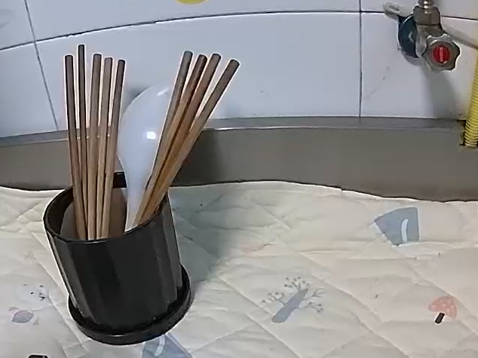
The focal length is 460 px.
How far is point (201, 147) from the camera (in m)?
0.46
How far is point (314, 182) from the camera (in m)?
0.46
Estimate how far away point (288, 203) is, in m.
0.46
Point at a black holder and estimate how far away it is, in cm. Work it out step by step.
Location: (127, 282)
Opposite edges: (62, 276), (177, 246)
Apparent size = √((177 - 62)² + (276 - 246)²) = 119 px
Physical size ≈ 9.6 cm
Distance from the camera = focal length × physical size / apparent size = 460 × 9.6 / 119 = 37.1 cm
